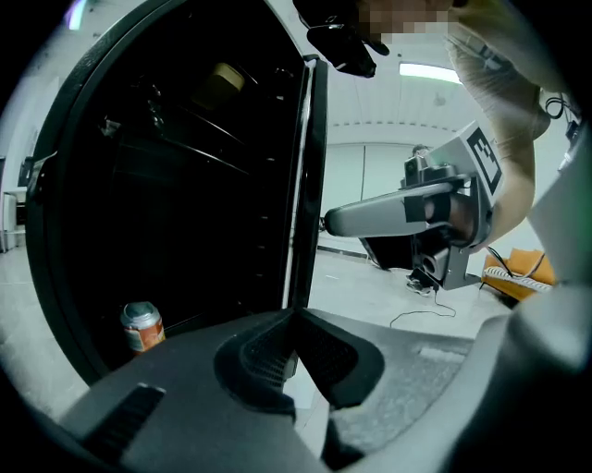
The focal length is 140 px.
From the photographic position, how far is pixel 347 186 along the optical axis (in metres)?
3.02

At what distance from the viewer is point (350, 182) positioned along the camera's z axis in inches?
117.18

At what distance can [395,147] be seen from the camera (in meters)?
2.36

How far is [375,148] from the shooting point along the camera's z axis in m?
2.59

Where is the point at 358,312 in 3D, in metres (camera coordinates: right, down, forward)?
(0.432, 0.506, 0.818)

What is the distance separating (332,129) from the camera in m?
2.79

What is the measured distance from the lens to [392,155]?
2429 mm

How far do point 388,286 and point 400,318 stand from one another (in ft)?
2.13

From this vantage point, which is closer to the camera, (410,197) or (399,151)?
(410,197)

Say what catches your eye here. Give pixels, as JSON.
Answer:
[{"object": "fridge", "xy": [184, 184]}, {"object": "soda can", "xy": [141, 326]}]

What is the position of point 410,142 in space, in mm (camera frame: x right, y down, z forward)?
(2462, -2009, 2091)

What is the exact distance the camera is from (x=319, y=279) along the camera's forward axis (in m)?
1.44

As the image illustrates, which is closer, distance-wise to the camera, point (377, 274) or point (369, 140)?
point (377, 274)

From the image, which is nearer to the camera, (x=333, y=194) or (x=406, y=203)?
(x=406, y=203)

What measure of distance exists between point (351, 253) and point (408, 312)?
208.1 centimetres

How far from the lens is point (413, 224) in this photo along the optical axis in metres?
0.08

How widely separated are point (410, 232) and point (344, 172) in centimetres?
348.3

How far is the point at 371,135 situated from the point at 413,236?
11.811ft
